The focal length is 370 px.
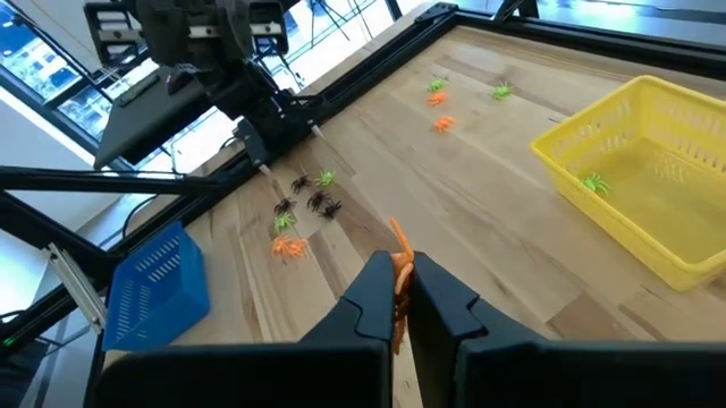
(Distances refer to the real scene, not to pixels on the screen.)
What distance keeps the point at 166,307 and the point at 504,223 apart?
374 mm

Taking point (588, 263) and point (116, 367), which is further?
point (588, 263)

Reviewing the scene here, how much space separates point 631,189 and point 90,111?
385.0cm

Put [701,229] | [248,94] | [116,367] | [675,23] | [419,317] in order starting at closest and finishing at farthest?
[116,367] → [419,317] → [701,229] → [248,94] → [675,23]

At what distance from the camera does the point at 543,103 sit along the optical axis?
16.41 inches

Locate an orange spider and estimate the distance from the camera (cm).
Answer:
(396, 260), 9.8 cm

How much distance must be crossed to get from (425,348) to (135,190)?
0.612m

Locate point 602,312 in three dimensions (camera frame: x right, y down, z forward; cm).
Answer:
(16.4, 7.6, 25.7)

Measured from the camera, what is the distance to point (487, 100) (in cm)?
46.8

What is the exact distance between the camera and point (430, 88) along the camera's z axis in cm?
54.6

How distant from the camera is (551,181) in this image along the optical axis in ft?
1.134

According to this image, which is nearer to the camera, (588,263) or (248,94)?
(588,263)

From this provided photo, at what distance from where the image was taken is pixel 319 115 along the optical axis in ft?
2.037

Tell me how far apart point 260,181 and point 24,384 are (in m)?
2.663

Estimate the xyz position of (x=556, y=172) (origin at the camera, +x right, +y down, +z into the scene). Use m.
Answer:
(0.149, -0.025, 0.293)

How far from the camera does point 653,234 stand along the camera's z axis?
272 millimetres

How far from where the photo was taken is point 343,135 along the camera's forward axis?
0.573 metres

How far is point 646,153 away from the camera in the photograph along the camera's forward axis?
31.6 centimetres
